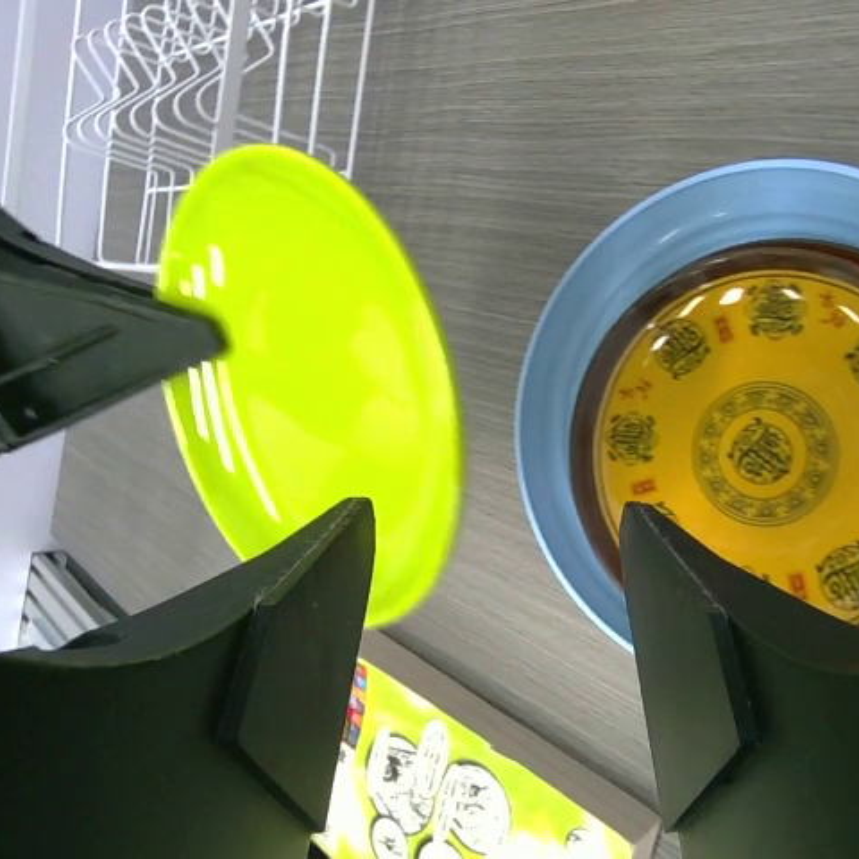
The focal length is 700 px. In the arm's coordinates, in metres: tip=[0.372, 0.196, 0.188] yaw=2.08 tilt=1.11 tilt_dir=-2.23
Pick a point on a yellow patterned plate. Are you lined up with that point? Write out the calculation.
Yellow patterned plate: pixel (781, 401)
Going straight down, the gripper lands at: (744, 507)
Error right in the picture ~ 0.015 m
Error up in the picture ~ 0.040 m
Picture right, in the arm's axes = (cos(yaw), sin(yaw)) = (cos(2.08), sin(2.08)) = (-0.487, 0.873)
Picture up, in the arm's axes = (-sin(yaw), cos(yaw)) = (-0.873, -0.487)
Move = error right * picture right + error up * picture up = 0.015 * (-0.487, 0.873) + 0.040 * (-0.873, -0.487) = (-0.042, -0.006) m
Goal = tip + move = (0.372, 0.196) + (-0.042, -0.006) = (0.330, 0.190) m
Distance to move = sqrt((-0.042)**2 + (-0.006)**2) = 0.042 m
Lined up (within 0.02 m)? 0.042 >= 0.02, so no
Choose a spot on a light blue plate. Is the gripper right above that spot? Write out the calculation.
Light blue plate: pixel (784, 197)
Going straight down, the gripper lands at: (744, 507)
Error right in the picture ~ 0.020 m
Error up in the picture ~ 0.115 m
Picture right, in the arm's axes = (cos(yaw), sin(yaw)) = (cos(2.08), sin(2.08)) = (-0.487, 0.873)
Picture up, in the arm's axes = (-sin(yaw), cos(yaw)) = (-0.873, -0.487)
Move = error right * picture right + error up * picture up = 0.020 * (-0.487, 0.873) + 0.115 * (-0.873, -0.487) = (-0.110, -0.039) m
Goal = tip + move = (0.372, 0.196) + (-0.110, -0.039) = (0.262, 0.157) m
Distance to move = sqrt((-0.110)**2 + (-0.039)**2) = 0.117 m
Lined up (within 0.02 m)? 0.117 >= 0.02, so no
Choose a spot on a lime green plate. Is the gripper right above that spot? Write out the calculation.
Lime green plate: pixel (328, 403)
Going straight down, the gripper lands at: (744, 507)
Error right in the picture ~ -0.095 m
Error up in the picture ~ 0.033 m
Picture right, in the arm's axes = (cos(yaw), sin(yaw)) = (cos(2.08), sin(2.08)) = (-0.487, 0.873)
Picture up, in the arm's axes = (-sin(yaw), cos(yaw)) = (-0.873, -0.487)
Move = error right * picture right + error up * picture up = -0.095 * (-0.487, 0.873) + 0.033 * (-0.873, -0.487) = (0.017, -0.099) m
Goal = tip + move = (0.372, 0.196) + (0.017, -0.099) = (0.389, 0.097) m
Distance to move = sqrt(0.017**2 + (-0.099)**2) = 0.100 m
Lined up (within 0.02 m)? 0.100 >= 0.02, so no
